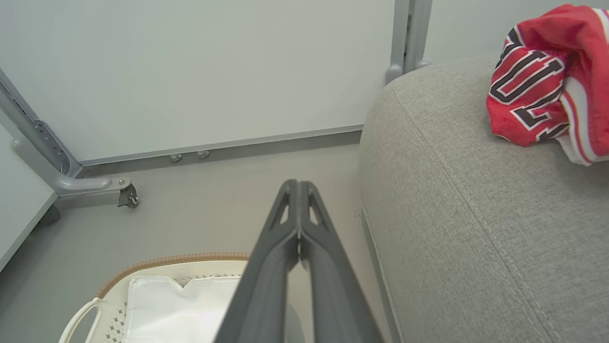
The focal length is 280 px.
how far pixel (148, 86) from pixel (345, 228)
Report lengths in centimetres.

Around 58.9 centimetres

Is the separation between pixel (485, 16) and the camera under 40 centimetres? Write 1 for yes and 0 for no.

0

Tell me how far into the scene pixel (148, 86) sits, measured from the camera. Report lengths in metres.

Around 0.660 metres

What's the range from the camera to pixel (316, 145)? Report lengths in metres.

Around 0.848 metres

